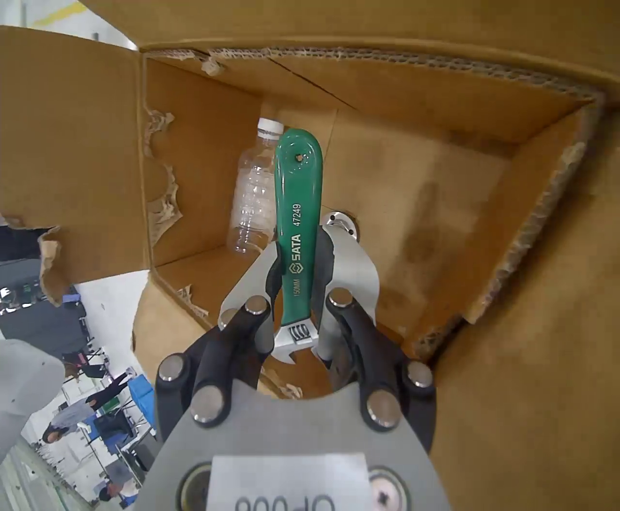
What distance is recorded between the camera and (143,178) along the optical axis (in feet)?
0.73

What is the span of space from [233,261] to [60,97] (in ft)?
0.76

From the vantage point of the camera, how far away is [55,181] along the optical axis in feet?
0.59

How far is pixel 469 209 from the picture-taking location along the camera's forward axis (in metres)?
0.20

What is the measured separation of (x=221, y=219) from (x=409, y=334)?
27.9cm

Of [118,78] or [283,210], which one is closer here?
[283,210]

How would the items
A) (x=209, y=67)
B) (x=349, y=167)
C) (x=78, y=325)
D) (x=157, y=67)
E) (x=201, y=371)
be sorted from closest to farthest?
(x=201, y=371) < (x=209, y=67) < (x=157, y=67) < (x=349, y=167) < (x=78, y=325)

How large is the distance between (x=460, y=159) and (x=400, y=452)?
22.8 cm

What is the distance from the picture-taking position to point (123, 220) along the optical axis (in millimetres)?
229

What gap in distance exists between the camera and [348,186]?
26.8 cm

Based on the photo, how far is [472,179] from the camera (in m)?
0.20

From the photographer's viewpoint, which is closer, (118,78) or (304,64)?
(304,64)

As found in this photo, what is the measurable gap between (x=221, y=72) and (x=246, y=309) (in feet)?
0.66

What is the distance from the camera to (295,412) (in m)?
0.06

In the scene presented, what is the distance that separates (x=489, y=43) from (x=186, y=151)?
0.837 feet

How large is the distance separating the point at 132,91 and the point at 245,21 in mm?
141

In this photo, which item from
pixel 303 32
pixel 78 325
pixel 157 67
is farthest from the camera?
pixel 78 325

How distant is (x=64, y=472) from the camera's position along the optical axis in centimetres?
294.0

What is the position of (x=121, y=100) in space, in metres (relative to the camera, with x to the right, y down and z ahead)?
(-0.147, -0.123, 0.183)

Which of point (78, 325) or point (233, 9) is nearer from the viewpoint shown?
point (233, 9)

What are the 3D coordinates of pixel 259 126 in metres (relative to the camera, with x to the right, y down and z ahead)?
(-0.047, -0.142, 0.266)

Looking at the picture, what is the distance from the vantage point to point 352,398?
0.06 metres

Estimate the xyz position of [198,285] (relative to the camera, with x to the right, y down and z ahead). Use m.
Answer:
(-0.119, 0.044, 0.274)
